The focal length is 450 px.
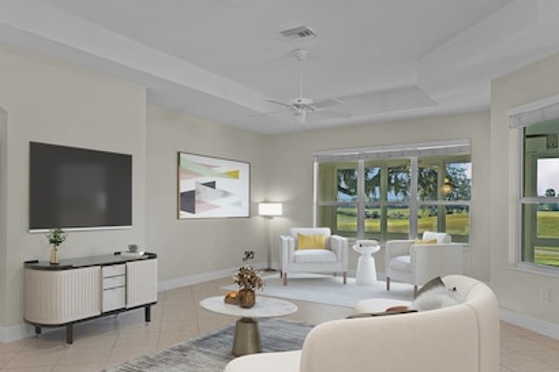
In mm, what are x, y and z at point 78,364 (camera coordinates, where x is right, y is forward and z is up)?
(-1556, 3337, -1381)

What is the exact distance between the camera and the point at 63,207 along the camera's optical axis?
4.37 meters

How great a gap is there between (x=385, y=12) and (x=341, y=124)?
407 centimetres

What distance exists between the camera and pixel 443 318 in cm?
202

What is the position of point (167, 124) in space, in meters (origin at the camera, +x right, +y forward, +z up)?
(-1.66, 6.64, 0.89)

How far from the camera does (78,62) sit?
4409 millimetres

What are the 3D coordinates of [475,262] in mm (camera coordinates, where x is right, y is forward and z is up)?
(2972, 6851, -1172)

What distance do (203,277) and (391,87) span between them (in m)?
4.07

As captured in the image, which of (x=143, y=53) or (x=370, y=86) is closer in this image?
(x=143, y=53)

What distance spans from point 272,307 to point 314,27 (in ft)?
8.37

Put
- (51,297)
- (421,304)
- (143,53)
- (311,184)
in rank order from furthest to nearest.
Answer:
(311,184)
(143,53)
(51,297)
(421,304)

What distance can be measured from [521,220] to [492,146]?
872mm

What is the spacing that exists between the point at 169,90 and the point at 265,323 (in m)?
2.96

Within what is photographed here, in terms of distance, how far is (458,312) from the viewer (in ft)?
6.81

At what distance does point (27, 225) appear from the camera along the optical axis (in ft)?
13.3

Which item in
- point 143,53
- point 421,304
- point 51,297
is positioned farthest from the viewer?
point 143,53

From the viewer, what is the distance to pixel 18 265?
3.97m

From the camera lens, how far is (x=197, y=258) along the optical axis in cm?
711

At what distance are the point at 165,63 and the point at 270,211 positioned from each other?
3.95 metres

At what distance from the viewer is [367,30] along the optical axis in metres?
4.33

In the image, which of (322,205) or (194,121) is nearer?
(194,121)

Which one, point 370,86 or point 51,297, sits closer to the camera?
point 51,297

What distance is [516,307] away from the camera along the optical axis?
185 inches
